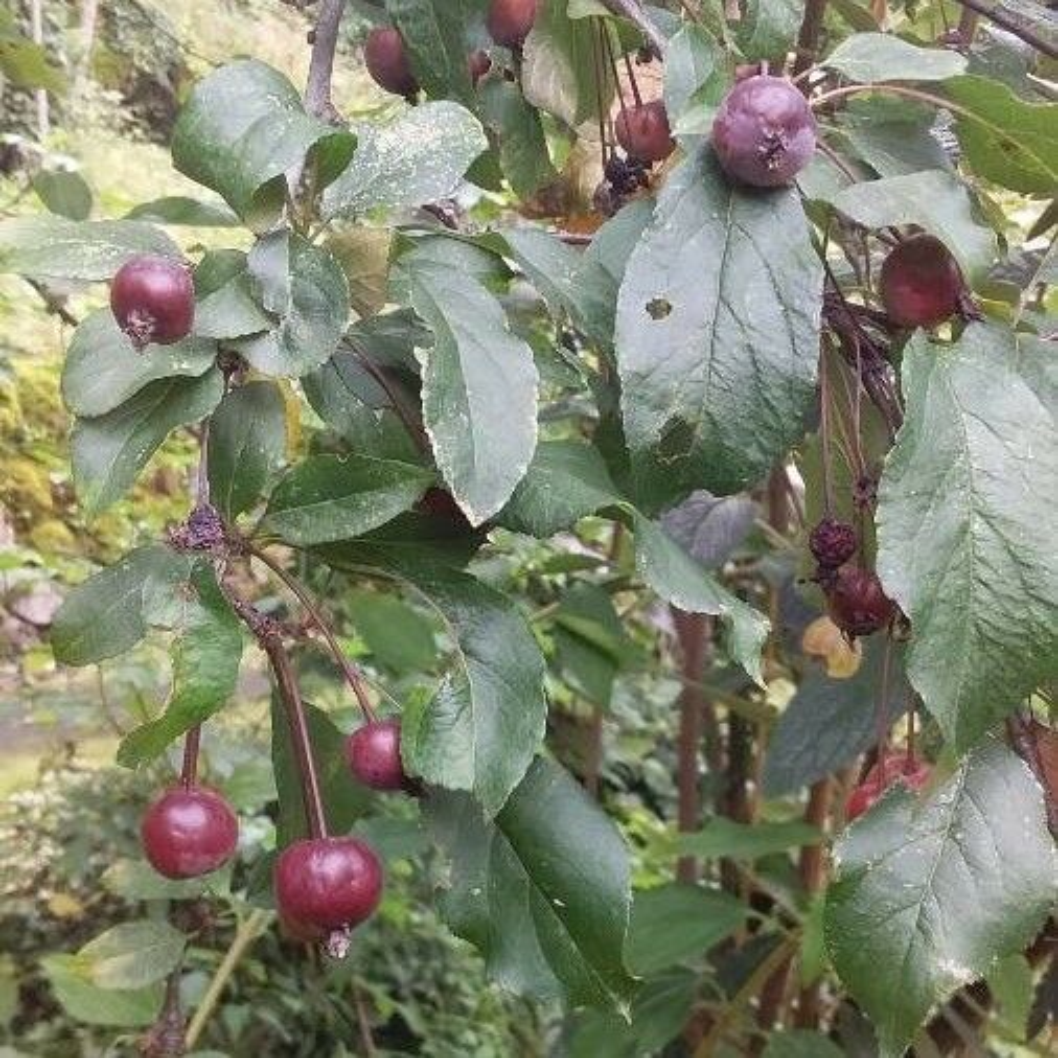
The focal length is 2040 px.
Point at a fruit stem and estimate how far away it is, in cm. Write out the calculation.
Location: (297, 732)
Endpoints: (274, 636), (323, 837)
Size in the image = sqrt((323 - 274)**2 + (837 - 636)**2) = 207 px
Actual size ~ 4.9 cm
Distance = focal length * actual size / size in the image = 2040 * 4.9 / 207 = 48.3 cm
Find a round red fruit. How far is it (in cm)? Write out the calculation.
Location: (764, 132)
Endpoints: (762, 187), (766, 74)
Size in the image = sqrt((766 - 762)**2 + (187 - 74)**2) = 113 px
Actual size ~ 2.4 cm
Distance = focal length * actual size / size in the image = 2040 * 2.4 / 113 = 43.3 cm
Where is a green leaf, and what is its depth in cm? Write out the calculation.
Location: (718, 333)
Endpoints: (701, 484), (709, 153)
Size in the image = sqrt((709 - 701)**2 + (484 - 153)**2) = 331 px
Actual size ~ 7.2 cm
Distance = focal length * actual size / size in the image = 2040 * 7.2 / 331 = 44.4 cm
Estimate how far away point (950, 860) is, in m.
0.46
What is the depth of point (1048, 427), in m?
0.44
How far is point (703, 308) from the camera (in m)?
0.45
